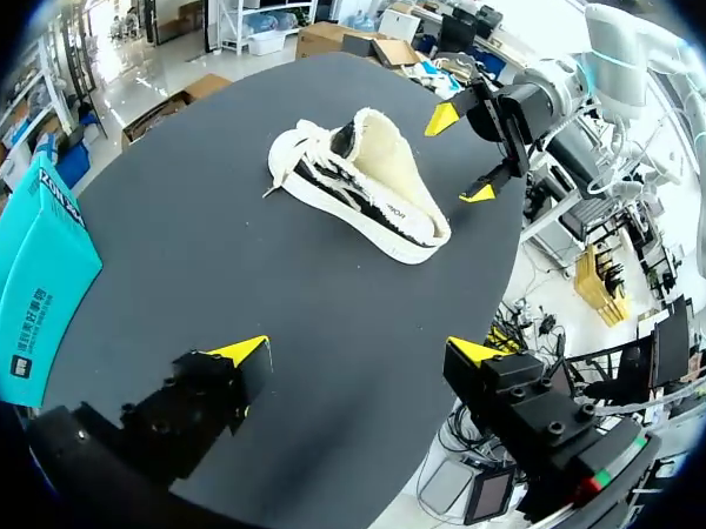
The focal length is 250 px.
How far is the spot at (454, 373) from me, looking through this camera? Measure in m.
Its depth is about 0.098 metres.
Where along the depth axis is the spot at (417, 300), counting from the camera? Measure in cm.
Somewhere near 29.4 centimetres.
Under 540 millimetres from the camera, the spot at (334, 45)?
no
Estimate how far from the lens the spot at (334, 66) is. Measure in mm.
It's roughly 512 millimetres from the lens.
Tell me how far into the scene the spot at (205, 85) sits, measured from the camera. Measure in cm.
Estimated at 100.1 centimetres.
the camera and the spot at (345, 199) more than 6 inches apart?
yes
